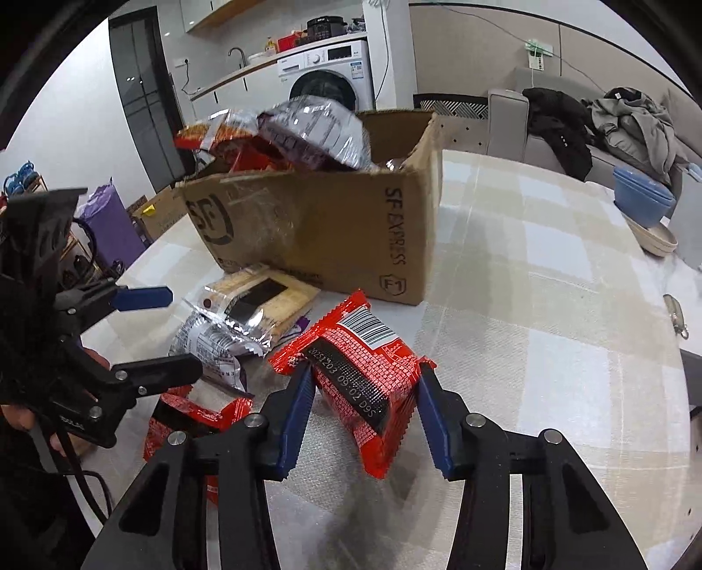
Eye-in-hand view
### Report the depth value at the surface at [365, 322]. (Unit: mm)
approximately 125 mm

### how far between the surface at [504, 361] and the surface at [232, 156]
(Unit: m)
approximately 0.254 m

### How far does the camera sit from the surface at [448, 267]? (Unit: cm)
approximately 22.4 cm

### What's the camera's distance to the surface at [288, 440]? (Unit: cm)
approximately 7.2 cm

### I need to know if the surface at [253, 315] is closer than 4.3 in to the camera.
no

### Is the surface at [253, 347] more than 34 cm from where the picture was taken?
no

